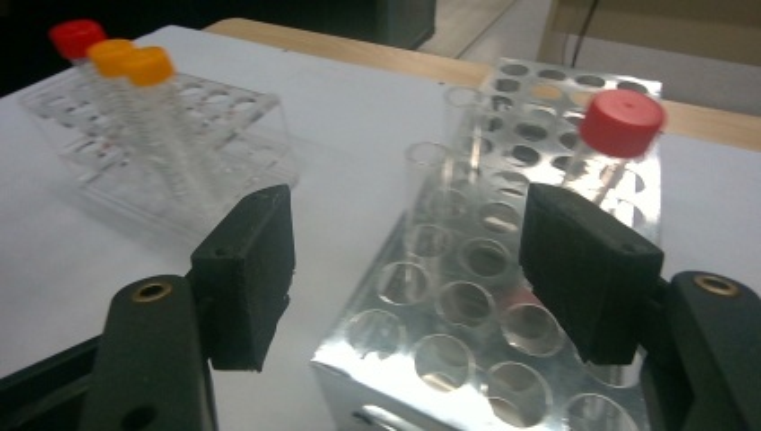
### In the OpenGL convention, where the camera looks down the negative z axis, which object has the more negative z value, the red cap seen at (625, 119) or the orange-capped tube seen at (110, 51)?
the orange-capped tube

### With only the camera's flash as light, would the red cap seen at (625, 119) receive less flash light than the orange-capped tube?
no

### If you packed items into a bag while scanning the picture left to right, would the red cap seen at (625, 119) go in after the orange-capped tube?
yes

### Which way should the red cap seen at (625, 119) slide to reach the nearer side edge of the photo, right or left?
right

